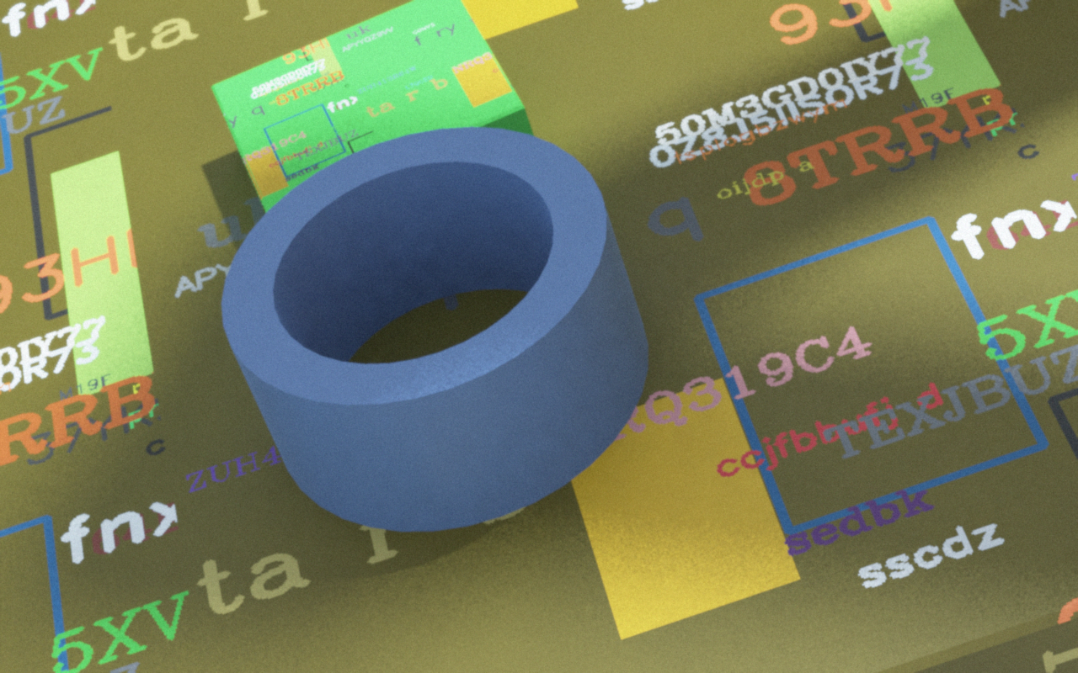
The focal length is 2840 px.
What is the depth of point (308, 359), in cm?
72.3
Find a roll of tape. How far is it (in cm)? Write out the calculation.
Position in the image: (470, 396)
Opposite edges: (258, 404), (620, 255)
Span in pixels = √((620 - 258)² + (404 - 255)²) = 391 px
Physical span ≈ 10.1 cm
Depth = focal length · physical span / span in pixels = 2840 · 10.1 / 391 = 73.4 cm
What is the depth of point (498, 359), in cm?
70.5
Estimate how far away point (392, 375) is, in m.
0.71
